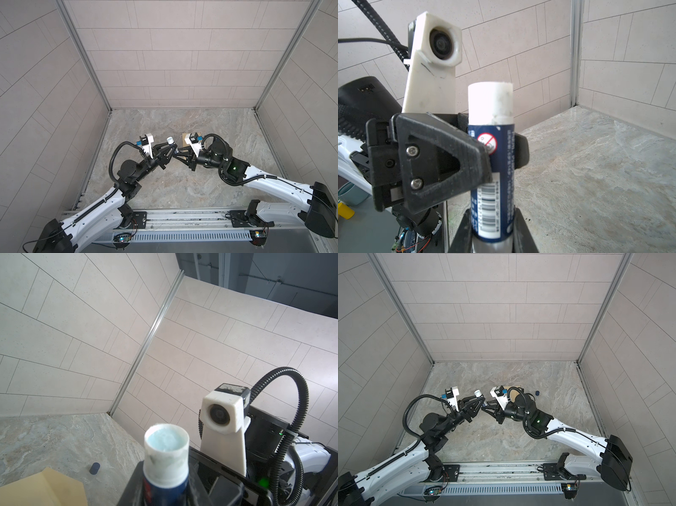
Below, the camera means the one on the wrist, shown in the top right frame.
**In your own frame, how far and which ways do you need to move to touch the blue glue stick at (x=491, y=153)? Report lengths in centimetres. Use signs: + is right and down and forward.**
(0.0, -5.0, -0.4)

